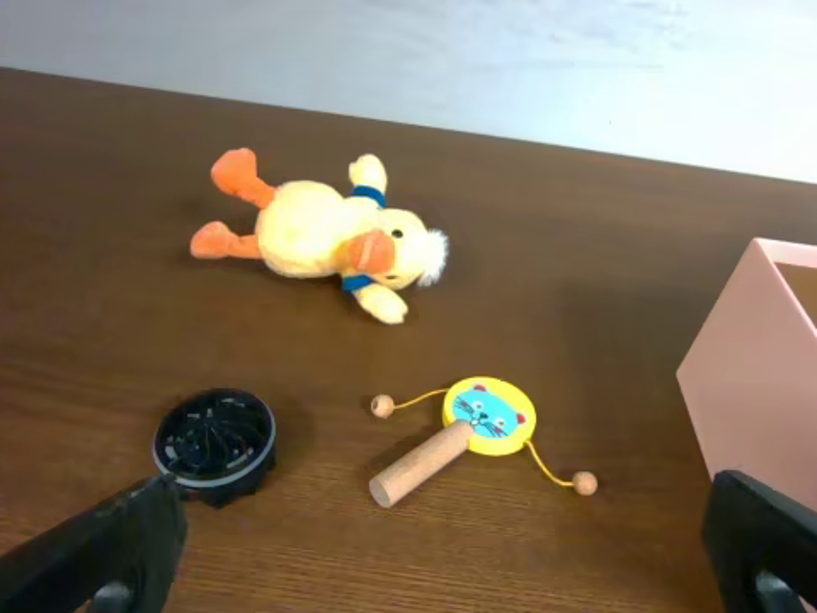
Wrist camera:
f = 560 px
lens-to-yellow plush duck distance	33.7 cm
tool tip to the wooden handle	16.1 cm
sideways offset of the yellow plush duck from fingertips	left: 7.3 cm
